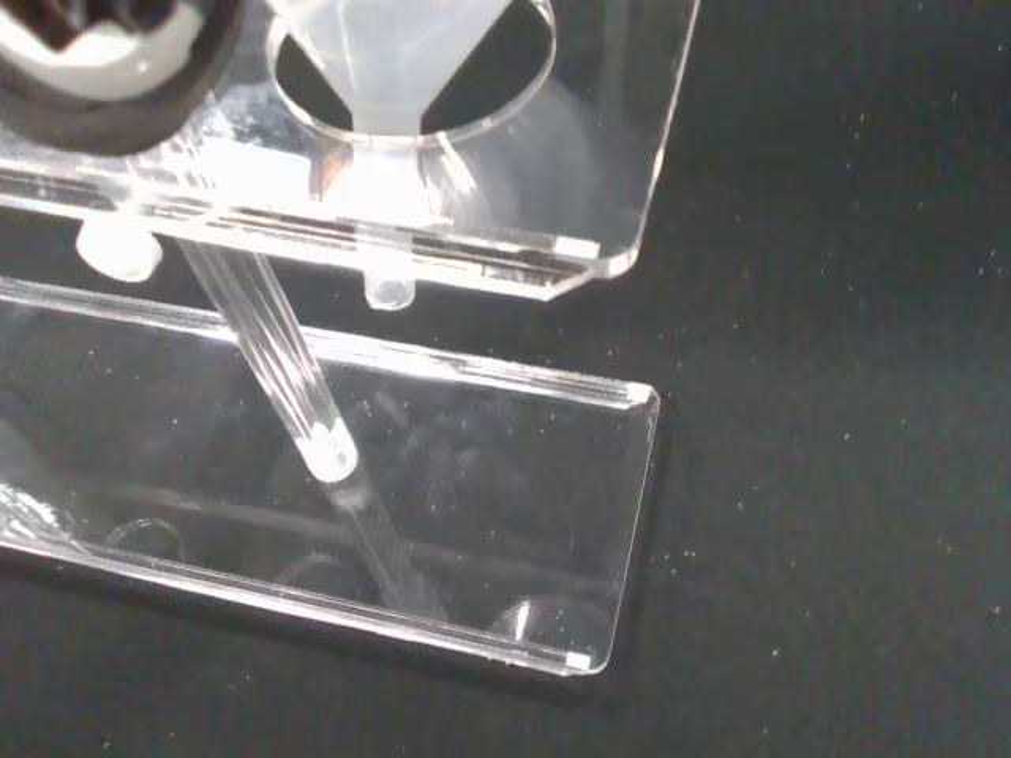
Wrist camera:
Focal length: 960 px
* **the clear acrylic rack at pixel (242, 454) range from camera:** 32.1 centimeters
